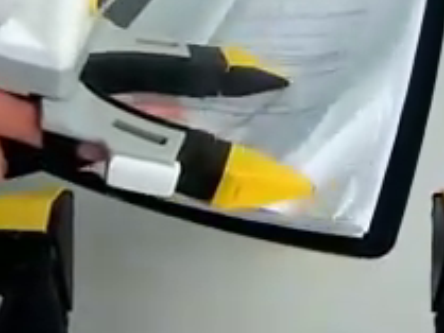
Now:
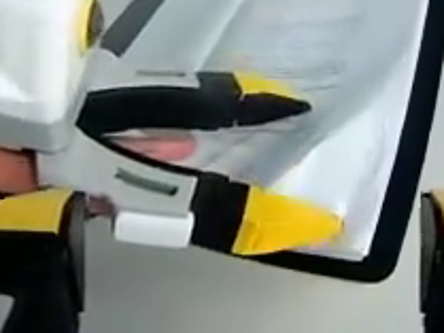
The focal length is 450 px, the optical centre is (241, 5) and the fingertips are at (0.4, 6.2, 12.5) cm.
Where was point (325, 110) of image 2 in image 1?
[323, 93]
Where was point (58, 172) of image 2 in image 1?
[60, 118]
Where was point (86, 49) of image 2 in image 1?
[94, 12]
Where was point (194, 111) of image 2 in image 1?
[184, 78]
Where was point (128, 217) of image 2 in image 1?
[121, 161]
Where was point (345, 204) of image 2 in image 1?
[343, 181]
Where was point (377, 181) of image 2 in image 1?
[376, 163]
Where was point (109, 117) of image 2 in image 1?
[108, 78]
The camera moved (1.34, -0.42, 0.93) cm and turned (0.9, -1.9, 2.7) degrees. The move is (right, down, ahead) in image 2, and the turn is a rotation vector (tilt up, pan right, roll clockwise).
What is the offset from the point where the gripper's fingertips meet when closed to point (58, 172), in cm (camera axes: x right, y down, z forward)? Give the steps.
Match in image 1: (60, 118)
Lens distortion: too large to triangulate
Depth ≈ 16.4 cm
Right of the camera ≈ -7.5 cm
Down from the camera ≈ 6.9 cm
From the fingertips = (right, down, depth) - fingertips = (-7.5, 6.9, 16.4) - (0.4, 6.2, 12.5) = (-7.9, 0.7, 3.9) cm
If I closed now, would that point be between the fingertips? no
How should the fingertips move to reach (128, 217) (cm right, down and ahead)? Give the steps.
Match in image 1: (121, 161)
Lens distortion: too large to triangulate
Depth ≈ 15.7 cm
Right of the camera ≈ -4.4 cm
Down from the camera ≈ 8.2 cm
From the fingertips = (right, down, depth) - fingertips = (-4.4, 8.2, 15.7) - (0.4, 6.2, 12.5) = (-4.8, 2.0, 3.2) cm
If I closed now, would that point be between the fingertips? no
